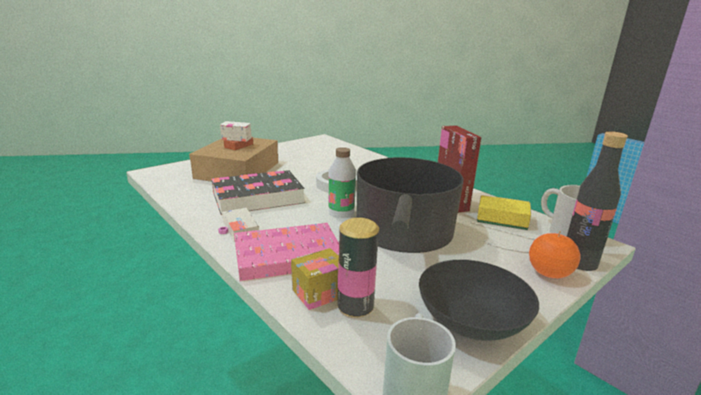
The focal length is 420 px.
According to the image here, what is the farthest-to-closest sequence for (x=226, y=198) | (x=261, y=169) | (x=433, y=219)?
(x=261, y=169) > (x=226, y=198) > (x=433, y=219)

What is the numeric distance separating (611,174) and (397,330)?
0.452 metres

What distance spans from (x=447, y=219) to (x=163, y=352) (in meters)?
1.332

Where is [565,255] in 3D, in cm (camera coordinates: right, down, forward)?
(33.6, 9.1, 66.4)

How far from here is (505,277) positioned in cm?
62.9

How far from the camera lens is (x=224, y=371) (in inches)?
60.16

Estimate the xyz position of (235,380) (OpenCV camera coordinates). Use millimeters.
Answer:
(-402, 641, 1491)

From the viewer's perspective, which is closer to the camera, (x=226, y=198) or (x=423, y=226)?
(x=423, y=226)

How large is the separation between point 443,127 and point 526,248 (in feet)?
1.026

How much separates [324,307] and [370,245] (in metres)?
0.132

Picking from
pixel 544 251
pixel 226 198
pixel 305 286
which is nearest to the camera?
pixel 305 286

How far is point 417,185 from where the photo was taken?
91.0cm

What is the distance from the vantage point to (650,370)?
1.406 m

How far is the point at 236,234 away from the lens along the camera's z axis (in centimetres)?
75.6

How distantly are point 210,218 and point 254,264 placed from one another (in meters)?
0.243

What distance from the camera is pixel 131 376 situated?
1492 mm

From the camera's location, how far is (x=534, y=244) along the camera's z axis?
699 mm

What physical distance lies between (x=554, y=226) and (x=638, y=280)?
30.77 inches

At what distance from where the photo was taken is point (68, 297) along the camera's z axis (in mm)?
1880

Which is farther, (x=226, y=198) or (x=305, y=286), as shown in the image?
(x=226, y=198)

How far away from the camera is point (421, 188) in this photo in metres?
0.908

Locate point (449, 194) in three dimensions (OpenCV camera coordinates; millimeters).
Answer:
(171, -5, 735)
